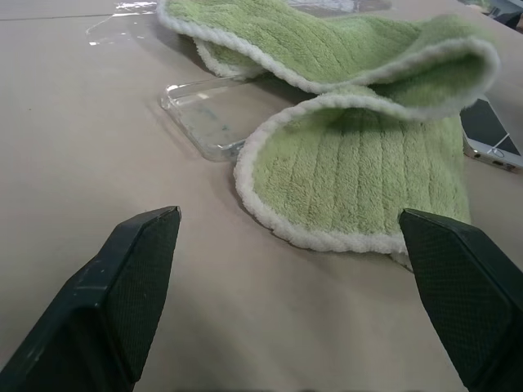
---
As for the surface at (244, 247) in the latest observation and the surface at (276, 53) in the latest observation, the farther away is the surface at (276, 53) in the latest observation.
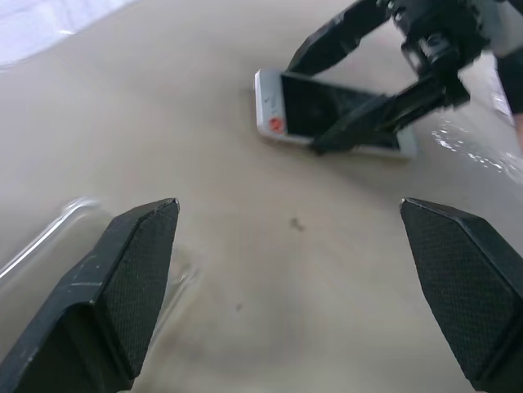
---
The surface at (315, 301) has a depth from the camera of 0.137 meters.
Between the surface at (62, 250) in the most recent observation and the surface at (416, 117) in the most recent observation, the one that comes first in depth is the surface at (62, 250) in the most recent observation.
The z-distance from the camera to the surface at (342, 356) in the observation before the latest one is 0.108 meters.
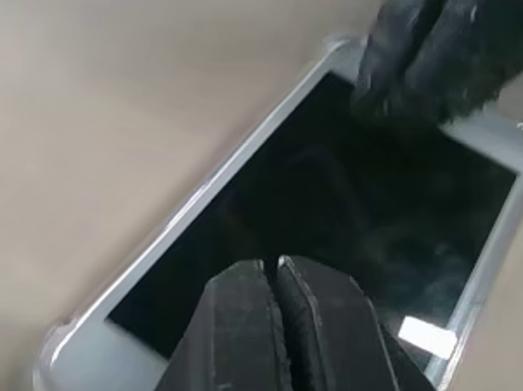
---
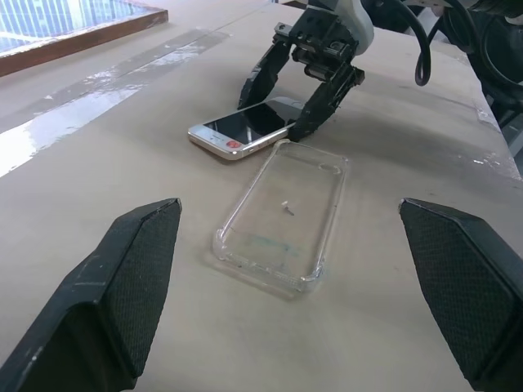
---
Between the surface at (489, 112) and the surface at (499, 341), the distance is 0.435 meters.
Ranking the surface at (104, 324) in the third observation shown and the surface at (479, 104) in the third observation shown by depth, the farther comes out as the surface at (479, 104) in the third observation shown.
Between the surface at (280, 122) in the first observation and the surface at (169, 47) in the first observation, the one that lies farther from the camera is the surface at (169, 47) in the first observation.
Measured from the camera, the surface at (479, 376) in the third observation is 0.126 meters away.
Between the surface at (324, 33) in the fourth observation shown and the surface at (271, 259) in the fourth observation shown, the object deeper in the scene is the surface at (324, 33) in the fourth observation shown.
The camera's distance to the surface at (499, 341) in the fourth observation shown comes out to 0.061 meters.
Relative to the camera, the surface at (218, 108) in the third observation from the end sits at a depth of 0.198 meters.
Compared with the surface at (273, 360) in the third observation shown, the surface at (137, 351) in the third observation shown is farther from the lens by 0.044 meters.
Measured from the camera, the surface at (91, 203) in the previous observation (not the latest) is 0.129 meters away.
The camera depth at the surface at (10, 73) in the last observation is 0.287 meters.
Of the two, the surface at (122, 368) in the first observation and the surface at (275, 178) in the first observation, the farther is the surface at (275, 178) in the first observation.
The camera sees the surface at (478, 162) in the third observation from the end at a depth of 0.257 meters.
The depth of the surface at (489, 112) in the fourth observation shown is 0.398 meters.
